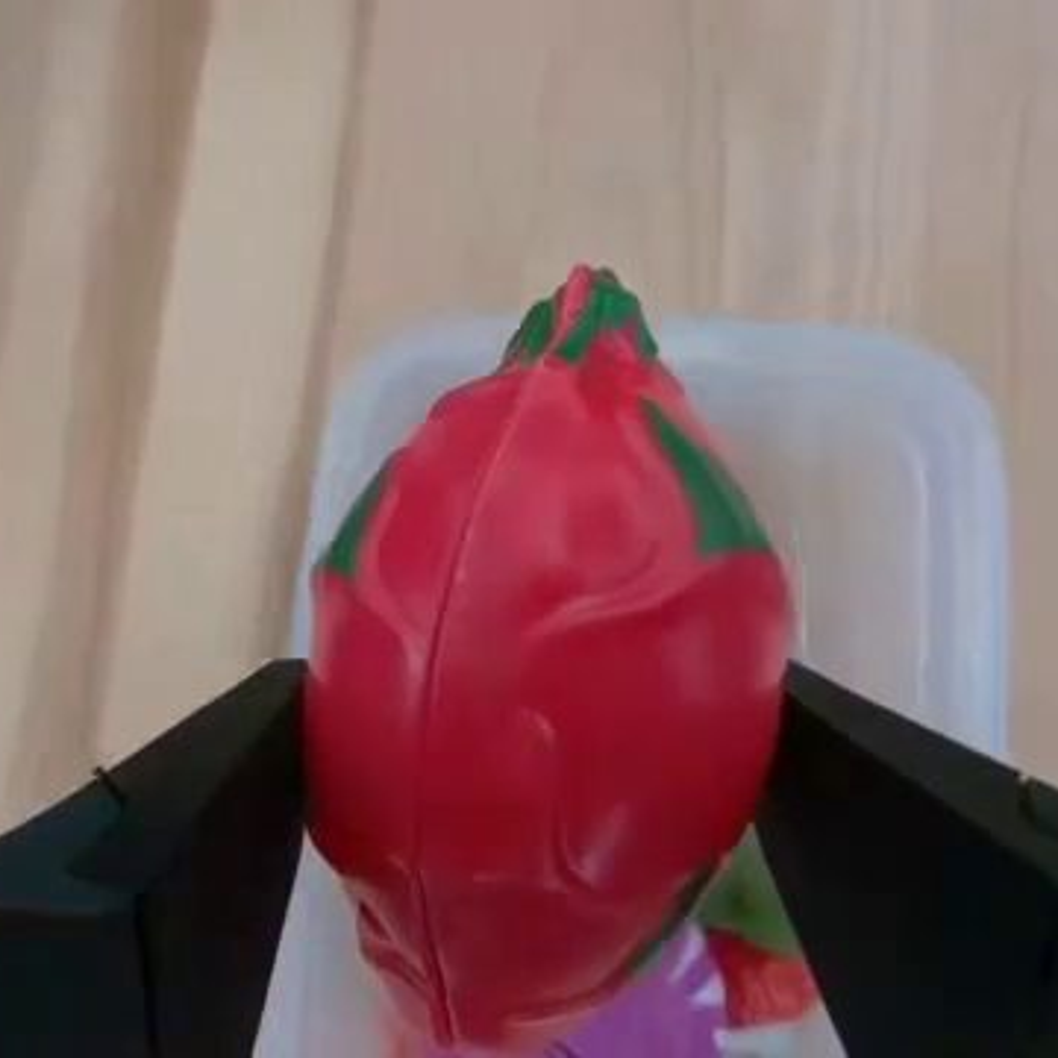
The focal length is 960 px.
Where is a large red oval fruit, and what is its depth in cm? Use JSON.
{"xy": [553, 606], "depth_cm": 8.0}
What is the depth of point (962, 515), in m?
0.197
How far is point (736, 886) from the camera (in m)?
0.174
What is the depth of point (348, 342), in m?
0.242
